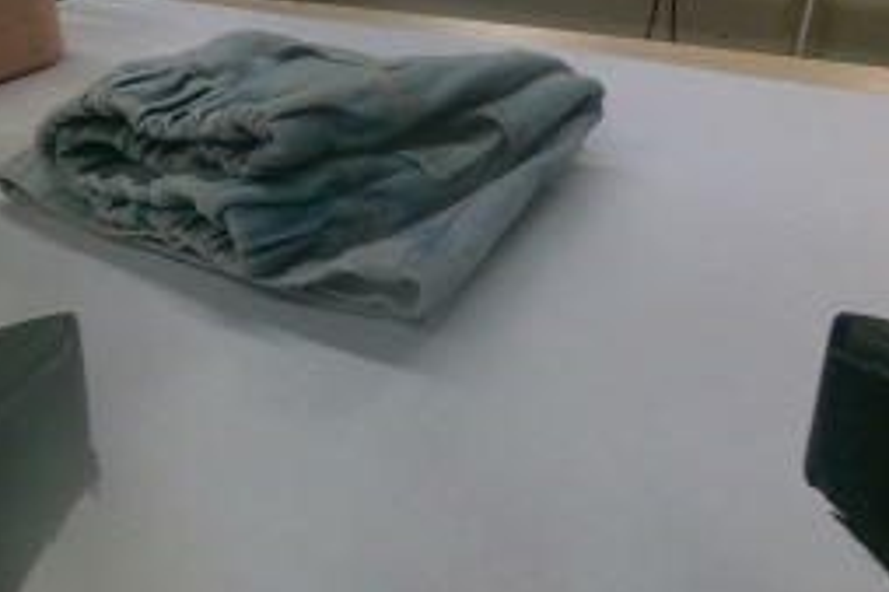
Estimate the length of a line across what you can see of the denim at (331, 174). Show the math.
Actual size ≈ 18.5 cm
Endpoints: (27, 151), (533, 190)
Size in the image = √((533 − 27)² + (190 − 151)²) = 508 px
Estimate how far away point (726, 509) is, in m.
0.170
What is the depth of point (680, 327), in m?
0.224
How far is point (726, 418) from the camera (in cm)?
19.3
